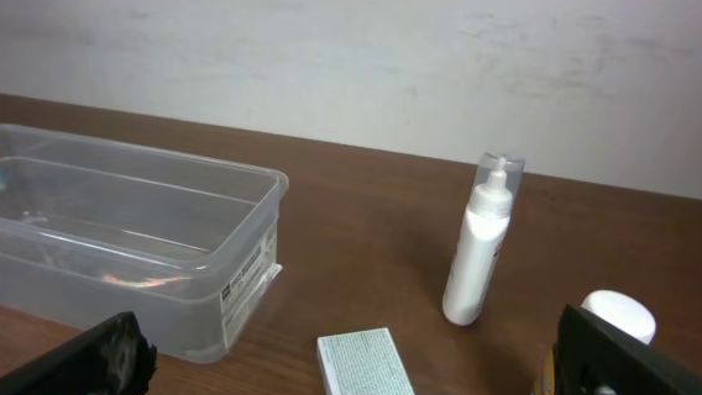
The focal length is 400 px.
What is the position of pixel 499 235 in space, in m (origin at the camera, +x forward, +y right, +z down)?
(0.283, 0.103, 0.026)

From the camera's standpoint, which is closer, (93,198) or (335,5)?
(93,198)

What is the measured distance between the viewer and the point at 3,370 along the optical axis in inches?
10.27

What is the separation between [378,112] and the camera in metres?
0.604

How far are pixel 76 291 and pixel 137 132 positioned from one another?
17.18 inches

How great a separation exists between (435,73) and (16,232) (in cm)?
49.6

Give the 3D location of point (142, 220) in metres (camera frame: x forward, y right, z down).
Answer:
(0.384, -0.204, 0.022)

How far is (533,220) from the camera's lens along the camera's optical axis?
1.555 ft

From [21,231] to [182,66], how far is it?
0.477 meters

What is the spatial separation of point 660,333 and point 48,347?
469 millimetres

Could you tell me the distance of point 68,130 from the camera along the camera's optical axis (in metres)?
0.624

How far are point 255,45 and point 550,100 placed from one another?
0.430 metres

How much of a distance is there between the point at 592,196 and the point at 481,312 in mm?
306

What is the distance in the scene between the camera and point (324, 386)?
0.889 feet

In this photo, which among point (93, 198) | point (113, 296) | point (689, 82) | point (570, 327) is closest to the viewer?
point (570, 327)

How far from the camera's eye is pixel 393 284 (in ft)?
1.190

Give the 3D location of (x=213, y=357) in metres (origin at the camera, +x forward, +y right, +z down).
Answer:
(0.278, -0.096, 0.112)

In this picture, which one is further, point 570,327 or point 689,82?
point 689,82

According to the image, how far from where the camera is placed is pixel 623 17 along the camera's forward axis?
1.577ft

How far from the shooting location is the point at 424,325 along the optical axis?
0.324 m

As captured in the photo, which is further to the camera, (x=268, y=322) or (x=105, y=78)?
(x=105, y=78)

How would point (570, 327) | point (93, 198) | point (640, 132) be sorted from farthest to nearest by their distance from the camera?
point (640, 132) → point (93, 198) → point (570, 327)

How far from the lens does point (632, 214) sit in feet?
1.664
